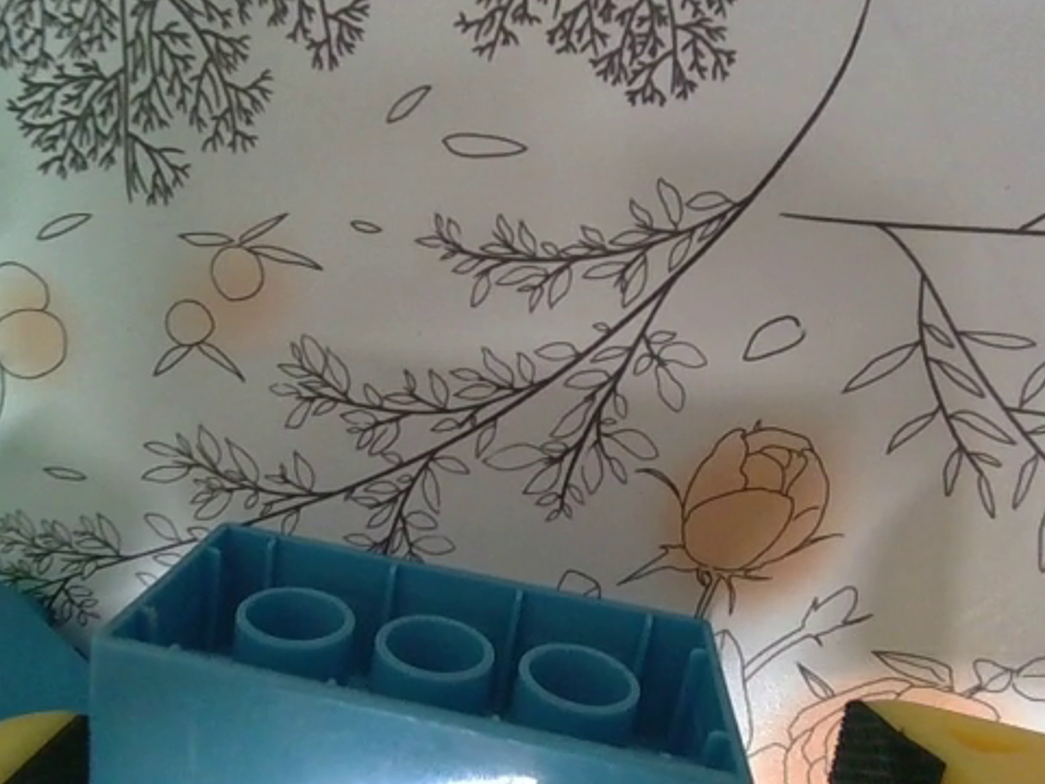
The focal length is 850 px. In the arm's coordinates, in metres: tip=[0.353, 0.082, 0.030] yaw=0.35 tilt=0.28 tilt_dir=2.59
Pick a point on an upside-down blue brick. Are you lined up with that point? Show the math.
Upside-down blue brick: pixel (412, 717)
Going straight down, the gripper lands at: (470, 745)
Error right in the image ≈ -0.003 m
Error up in the image ≈ 0.013 m
Image right, in the arm's axes = (cos(yaw), sin(yaw)) = (cos(0.35), sin(0.35)) = (0.939, 0.343)
Image up, in the arm's axes = (-sin(yaw), cos(yaw)) = (-0.343, 0.939)
Move = error right · image right + error up · image up = -0.003 · (0.939, 0.343) + 0.013 · (-0.343, 0.939) = (-0.007, 0.011) m
Goal = tip + move = (0.353, 0.082) + (-0.007, 0.011) = (0.346, 0.093) m
Length of the move = √((-0.007)² + 0.011²) = 0.013 m
Lined up (within 0.02 m)? 0.013 < 0.02, so yes
